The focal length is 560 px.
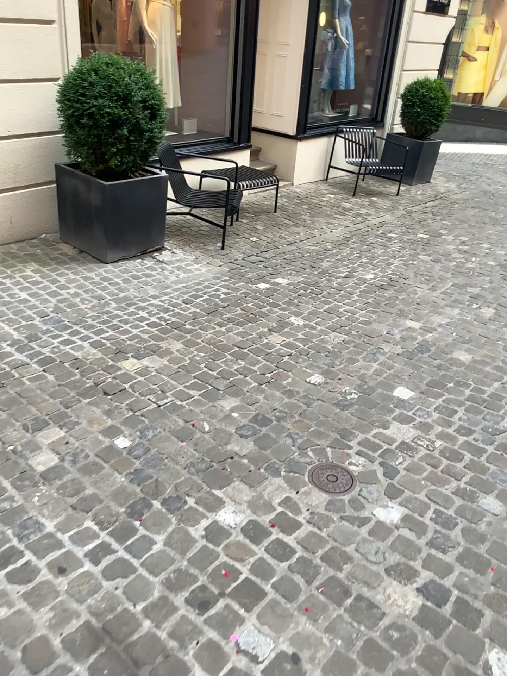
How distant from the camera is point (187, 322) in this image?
3461 mm

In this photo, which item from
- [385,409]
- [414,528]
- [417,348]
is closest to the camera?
[414,528]

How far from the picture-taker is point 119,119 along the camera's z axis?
3.89 m

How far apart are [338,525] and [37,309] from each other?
7.90 feet

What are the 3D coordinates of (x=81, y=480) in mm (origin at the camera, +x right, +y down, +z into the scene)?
(-641, 564, 2111)

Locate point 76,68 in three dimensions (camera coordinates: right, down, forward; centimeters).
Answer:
(-122, -182, 390)

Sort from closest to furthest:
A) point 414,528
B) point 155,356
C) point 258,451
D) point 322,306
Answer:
point 414,528, point 258,451, point 155,356, point 322,306

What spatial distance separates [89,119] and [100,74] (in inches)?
12.1

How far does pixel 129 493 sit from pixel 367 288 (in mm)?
2635

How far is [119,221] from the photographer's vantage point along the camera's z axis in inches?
167

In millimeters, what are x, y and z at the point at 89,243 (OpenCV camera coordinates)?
(-1230, -663, 4246)

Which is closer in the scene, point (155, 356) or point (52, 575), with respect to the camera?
point (52, 575)

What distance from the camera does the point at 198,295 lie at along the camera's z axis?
387 cm

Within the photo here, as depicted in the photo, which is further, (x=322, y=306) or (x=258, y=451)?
(x=322, y=306)

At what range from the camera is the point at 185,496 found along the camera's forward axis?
2.06 metres

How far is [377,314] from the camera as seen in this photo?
12.2ft

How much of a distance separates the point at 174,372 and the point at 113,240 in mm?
1766

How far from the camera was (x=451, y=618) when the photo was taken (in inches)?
64.6

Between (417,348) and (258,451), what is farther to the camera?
(417,348)

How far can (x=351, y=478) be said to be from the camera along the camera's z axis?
219 centimetres

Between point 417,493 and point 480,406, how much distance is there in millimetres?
801

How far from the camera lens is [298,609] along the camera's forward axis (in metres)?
1.65

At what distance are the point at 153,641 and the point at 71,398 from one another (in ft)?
4.36
